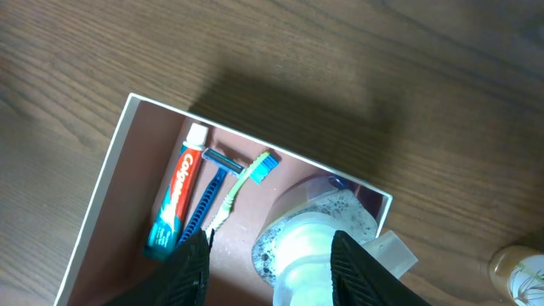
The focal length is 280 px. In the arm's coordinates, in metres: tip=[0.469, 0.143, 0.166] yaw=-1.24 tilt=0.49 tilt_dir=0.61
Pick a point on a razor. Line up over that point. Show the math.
Razor: pixel (208, 191)
Going straight down, the gripper lands at: (295, 194)
Offset right in the picture ≈ -0.084 m
Offset up in the picture ≈ 0.001 m
Picture right, in the arm's axes = (cos(yaw), sin(yaw)) = (cos(-1.24), sin(-1.24)) = (0.325, -0.946)
Picture up, in the arm's axes = (-sin(yaw), cos(yaw)) = (0.946, 0.325)
Move = offset right × picture right + offset up × picture up = -0.084 × (0.325, -0.946) + 0.001 × (0.946, 0.325) = (-0.026, 0.080) m
Target = tip + move = (0.469, 0.143) + (-0.026, 0.080) = (0.443, 0.223) m
Length of the move = √((-0.026)² + 0.080²) = 0.084 m
Lined up before moving (within 0.02 m)? 0.084 ≥ 0.02, so no
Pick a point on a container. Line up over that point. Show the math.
Container: pixel (139, 161)
Going straight down, the gripper lands at: (295, 194)
Offset right in the picture ≈ -0.126 m
Offset up in the picture ≈ 0.030 m
Picture right, in the arm's axes = (cos(yaw), sin(yaw)) = (cos(-1.24), sin(-1.24)) = (0.325, -0.946)
Picture up, in the arm's axes = (-sin(yaw), cos(yaw)) = (0.946, 0.325)
Move = offset right × picture right + offset up × picture up = -0.126 × (0.325, -0.946) + 0.030 × (0.946, 0.325) = (-0.013, 0.129) m
Target = tip + move = (0.469, 0.143) + (-0.013, 0.129) = (0.456, 0.272) m
Length of the move = √((-0.013)² + 0.129²) = 0.130 m
Lined up before moving (within 0.02 m)? 0.130 ≥ 0.02, so no
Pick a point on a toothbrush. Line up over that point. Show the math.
Toothbrush: pixel (231, 197)
Going straight down, the gripper lands at: (295, 194)
Offset right in the picture ≈ -0.062 m
Offset up in the picture ≈ -0.004 m
Picture right, in the arm's axes = (cos(yaw), sin(yaw)) = (cos(-1.24), sin(-1.24)) = (0.325, -0.946)
Picture up, in the arm's axes = (-sin(yaw), cos(yaw)) = (0.946, 0.325)
Move = offset right × picture right + offset up × picture up = -0.062 × (0.325, -0.946) + (-0.004) × (0.946, 0.325) = (-0.024, 0.057) m
Target = tip + move = (0.469, 0.143) + (-0.024, 0.057) = (0.445, 0.200) m
Length of the move = √((-0.024)² + 0.057²) = 0.062 m
Lined up before moving (within 0.02 m)? 0.062 ≥ 0.02, so no
